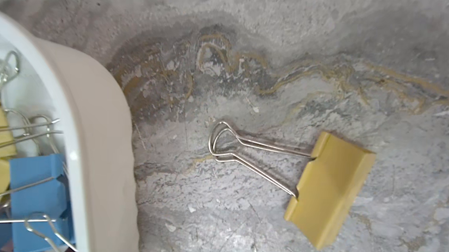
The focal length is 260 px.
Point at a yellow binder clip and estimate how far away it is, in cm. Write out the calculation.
Pixel: (337, 169)
Endpoints: (211, 132), (351, 204)
Size in the image = sqrt((351 - 211)**2 + (204 - 132)**2) = 157 px
Actual size ~ 8.2 cm
Depth = focal length * actual size / size in the image = 260 * 8.2 / 157 = 13.6 cm
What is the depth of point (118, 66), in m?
0.154
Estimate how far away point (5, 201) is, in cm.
16.5
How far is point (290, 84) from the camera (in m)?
0.140
